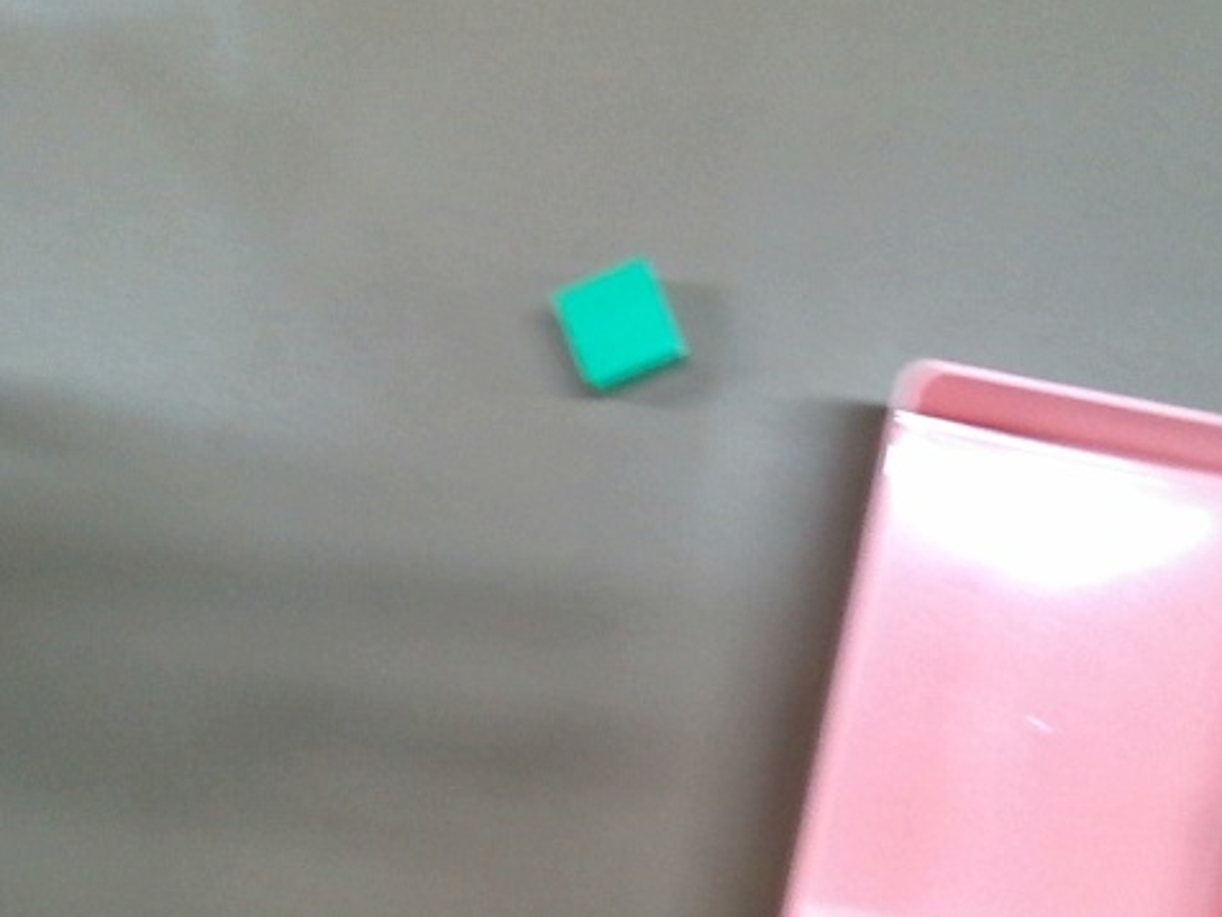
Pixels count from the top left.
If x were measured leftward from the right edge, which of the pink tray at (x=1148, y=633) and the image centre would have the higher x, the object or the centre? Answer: The centre
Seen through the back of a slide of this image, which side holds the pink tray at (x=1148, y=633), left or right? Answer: Left
